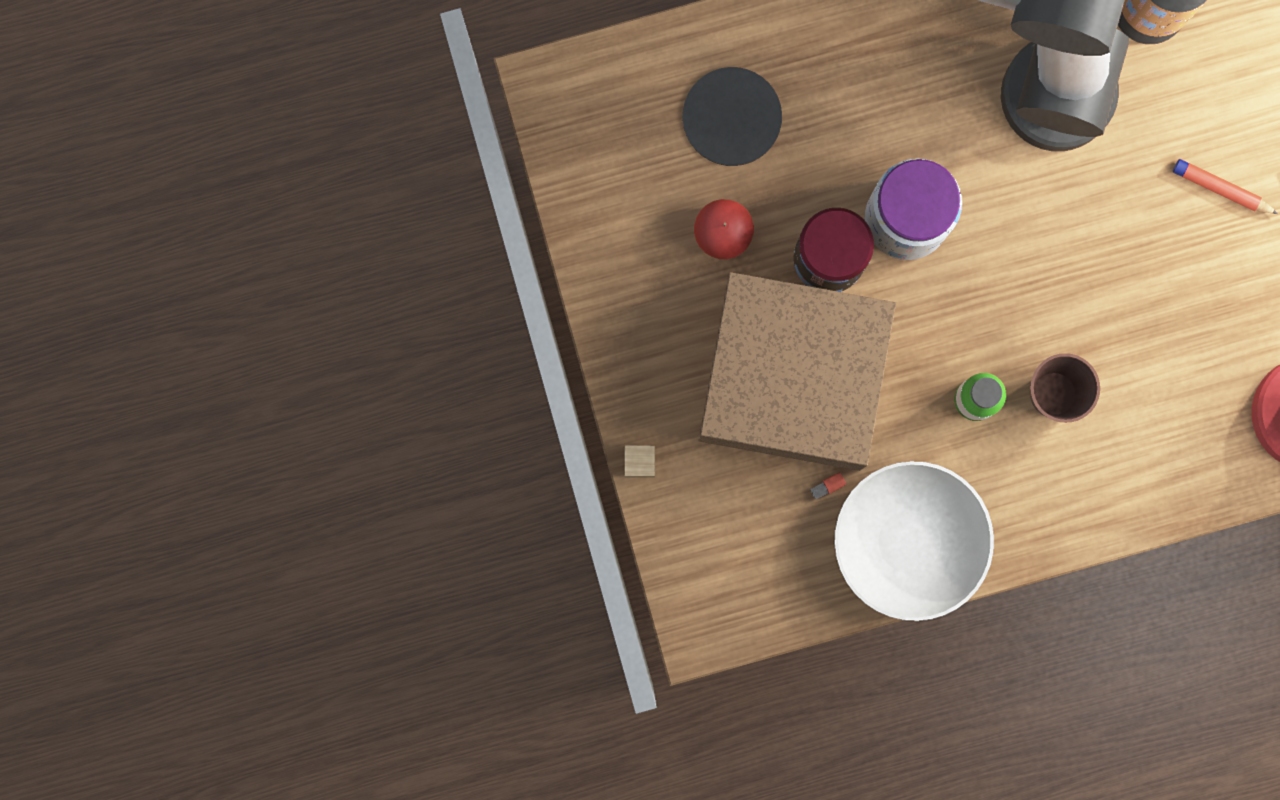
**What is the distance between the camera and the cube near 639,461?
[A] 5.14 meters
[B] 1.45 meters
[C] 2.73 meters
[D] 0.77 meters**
C

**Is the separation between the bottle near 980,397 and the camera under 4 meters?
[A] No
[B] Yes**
B

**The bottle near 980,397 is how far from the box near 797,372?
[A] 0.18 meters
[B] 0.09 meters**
A

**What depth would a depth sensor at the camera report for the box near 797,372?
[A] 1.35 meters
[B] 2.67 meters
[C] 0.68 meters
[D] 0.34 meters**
B

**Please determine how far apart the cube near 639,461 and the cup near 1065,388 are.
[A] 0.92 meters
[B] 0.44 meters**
B

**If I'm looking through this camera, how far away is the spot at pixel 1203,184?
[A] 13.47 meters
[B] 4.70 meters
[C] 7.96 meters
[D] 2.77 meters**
D

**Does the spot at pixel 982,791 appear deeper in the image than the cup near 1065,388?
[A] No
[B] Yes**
B

